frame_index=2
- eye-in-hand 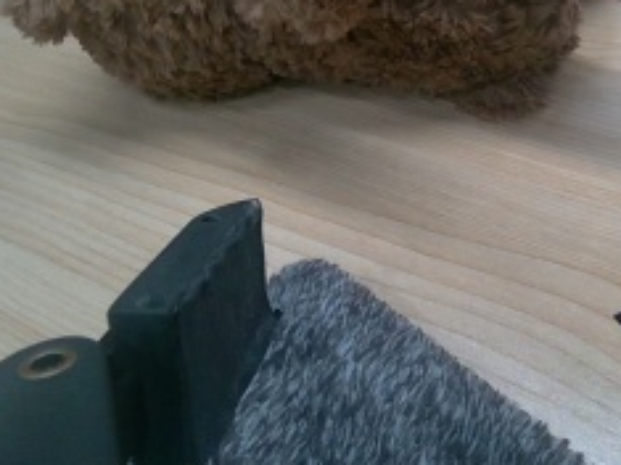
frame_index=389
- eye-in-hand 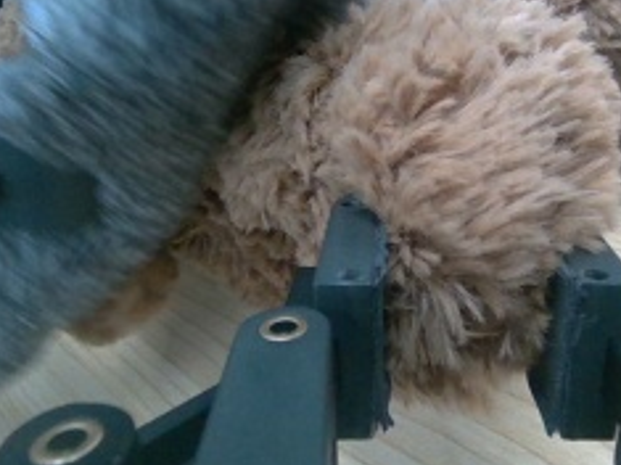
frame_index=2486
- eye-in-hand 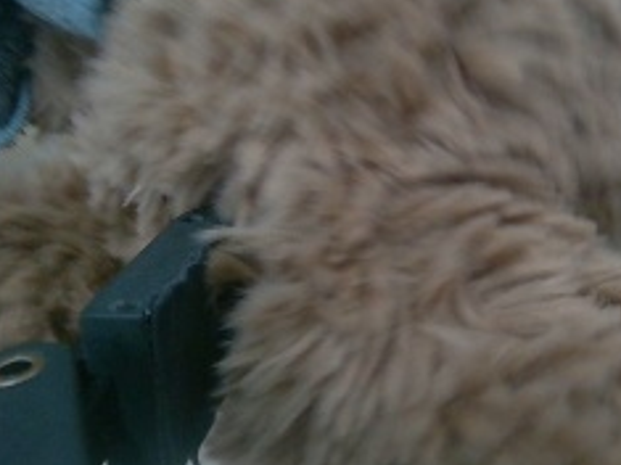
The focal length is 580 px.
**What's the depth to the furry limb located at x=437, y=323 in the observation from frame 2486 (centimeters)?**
7.7cm

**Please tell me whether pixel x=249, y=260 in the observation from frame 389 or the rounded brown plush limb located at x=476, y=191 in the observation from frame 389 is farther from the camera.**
pixel x=249, y=260 in the observation from frame 389

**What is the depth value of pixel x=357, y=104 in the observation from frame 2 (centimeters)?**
29.3cm

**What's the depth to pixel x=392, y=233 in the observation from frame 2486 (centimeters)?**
8.3cm

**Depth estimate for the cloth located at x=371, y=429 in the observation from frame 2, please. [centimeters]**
15.3cm

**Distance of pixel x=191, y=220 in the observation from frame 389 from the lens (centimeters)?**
15.8cm

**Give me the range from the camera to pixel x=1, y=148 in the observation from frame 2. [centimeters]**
33.9cm

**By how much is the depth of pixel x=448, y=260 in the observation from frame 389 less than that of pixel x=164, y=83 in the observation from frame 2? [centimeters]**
22.5cm

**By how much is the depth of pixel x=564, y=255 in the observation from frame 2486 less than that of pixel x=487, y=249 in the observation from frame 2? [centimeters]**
13.5cm

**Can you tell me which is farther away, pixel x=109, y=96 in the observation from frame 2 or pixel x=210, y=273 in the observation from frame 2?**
pixel x=109, y=96 in the observation from frame 2

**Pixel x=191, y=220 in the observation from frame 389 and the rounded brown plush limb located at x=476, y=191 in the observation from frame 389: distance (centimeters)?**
9.4cm

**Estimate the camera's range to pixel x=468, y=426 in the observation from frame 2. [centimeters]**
14.6cm

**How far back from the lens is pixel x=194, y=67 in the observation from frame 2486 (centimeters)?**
9.8cm

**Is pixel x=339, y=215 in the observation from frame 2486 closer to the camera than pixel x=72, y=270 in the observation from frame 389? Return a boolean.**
true

